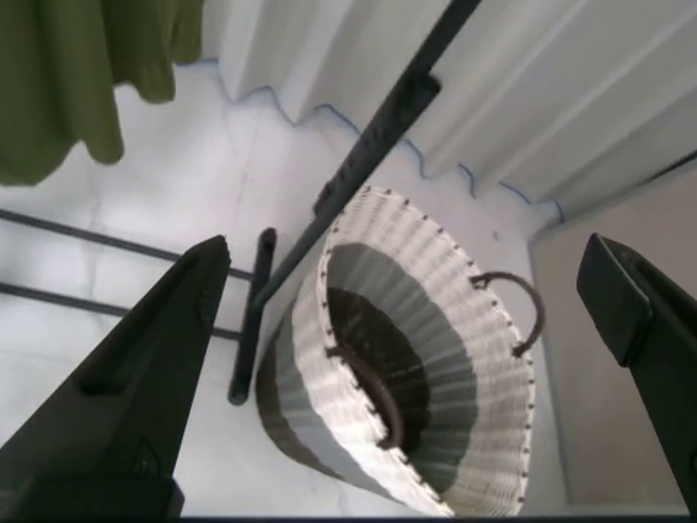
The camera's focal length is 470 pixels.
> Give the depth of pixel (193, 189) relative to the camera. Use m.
1.12 meters.
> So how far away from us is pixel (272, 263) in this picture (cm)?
112 centimeters.
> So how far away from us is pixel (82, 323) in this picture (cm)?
93 centimeters.
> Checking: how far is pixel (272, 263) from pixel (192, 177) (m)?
0.28 meters.
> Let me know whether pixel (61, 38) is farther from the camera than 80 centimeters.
No.
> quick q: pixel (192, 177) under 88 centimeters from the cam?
No.
